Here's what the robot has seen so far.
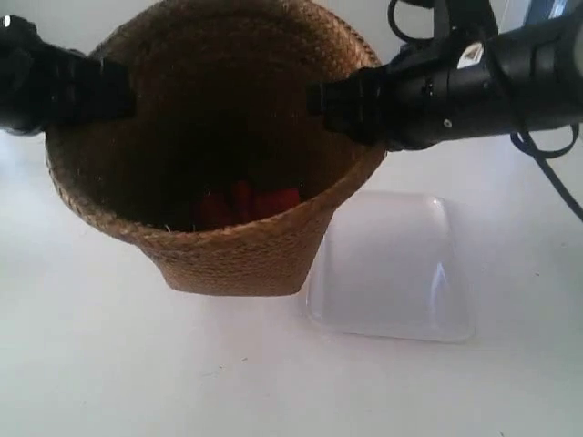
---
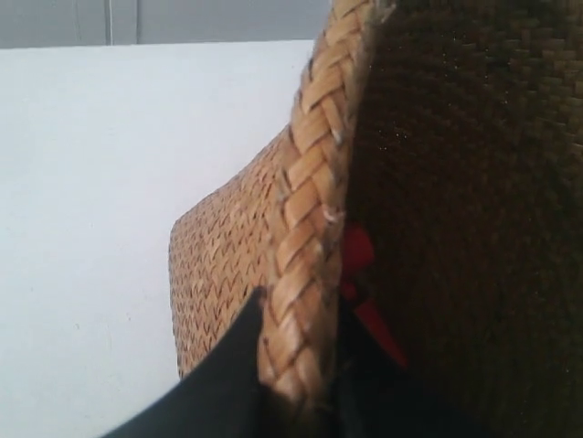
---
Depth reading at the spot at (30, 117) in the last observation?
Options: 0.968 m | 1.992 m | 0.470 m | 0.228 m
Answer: 0.470 m
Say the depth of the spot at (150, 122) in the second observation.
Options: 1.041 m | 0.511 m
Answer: 0.511 m
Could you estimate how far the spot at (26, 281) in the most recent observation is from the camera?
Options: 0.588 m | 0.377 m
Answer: 0.377 m
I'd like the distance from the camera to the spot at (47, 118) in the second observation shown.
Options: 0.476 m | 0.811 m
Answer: 0.476 m
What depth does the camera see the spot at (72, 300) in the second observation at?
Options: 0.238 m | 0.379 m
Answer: 0.379 m
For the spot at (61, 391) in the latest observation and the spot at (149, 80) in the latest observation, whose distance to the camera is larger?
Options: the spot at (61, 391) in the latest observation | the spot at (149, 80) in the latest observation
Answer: the spot at (149, 80) in the latest observation
